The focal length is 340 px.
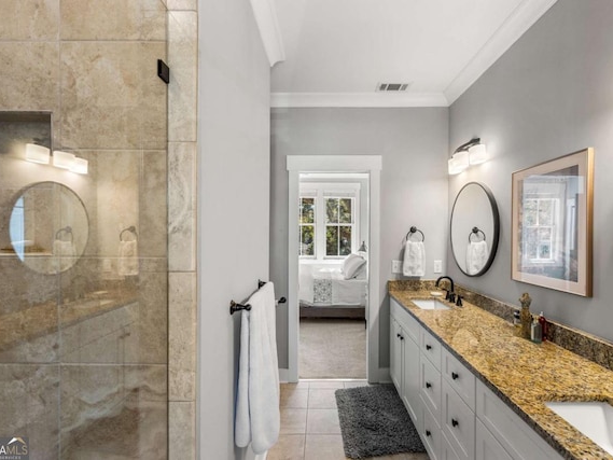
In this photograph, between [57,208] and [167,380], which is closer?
[57,208]

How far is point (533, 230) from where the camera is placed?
1.94 meters

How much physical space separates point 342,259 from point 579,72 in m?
5.16

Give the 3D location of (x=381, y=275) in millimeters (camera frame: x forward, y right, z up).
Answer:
(3208, 721, -432)

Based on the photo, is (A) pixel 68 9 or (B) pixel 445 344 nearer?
(A) pixel 68 9

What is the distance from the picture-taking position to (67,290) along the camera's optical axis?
814 millimetres

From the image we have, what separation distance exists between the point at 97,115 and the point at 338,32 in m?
1.85

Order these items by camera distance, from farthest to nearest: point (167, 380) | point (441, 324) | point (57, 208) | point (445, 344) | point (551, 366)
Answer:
point (441, 324)
point (445, 344)
point (551, 366)
point (167, 380)
point (57, 208)

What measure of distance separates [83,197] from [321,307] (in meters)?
4.54

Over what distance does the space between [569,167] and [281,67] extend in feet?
6.78

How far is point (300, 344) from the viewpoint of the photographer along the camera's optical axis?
421 centimetres

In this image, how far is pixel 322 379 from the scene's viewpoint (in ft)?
10.7

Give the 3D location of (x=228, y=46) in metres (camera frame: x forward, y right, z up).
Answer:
(1.32, -0.31, 0.72)

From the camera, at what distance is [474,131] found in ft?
8.82

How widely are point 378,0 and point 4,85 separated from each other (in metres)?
1.84

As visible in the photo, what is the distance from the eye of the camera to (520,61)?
206cm

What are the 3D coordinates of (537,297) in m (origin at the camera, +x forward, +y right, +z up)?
(1.91, 1.31, -0.39)

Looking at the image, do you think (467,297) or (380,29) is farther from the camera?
(467,297)

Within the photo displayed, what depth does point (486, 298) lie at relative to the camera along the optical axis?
2436 millimetres

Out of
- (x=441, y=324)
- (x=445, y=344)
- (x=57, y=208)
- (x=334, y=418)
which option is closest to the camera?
(x=57, y=208)

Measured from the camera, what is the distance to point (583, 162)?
1554mm

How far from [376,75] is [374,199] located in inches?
42.2

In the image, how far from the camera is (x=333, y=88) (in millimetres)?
3064
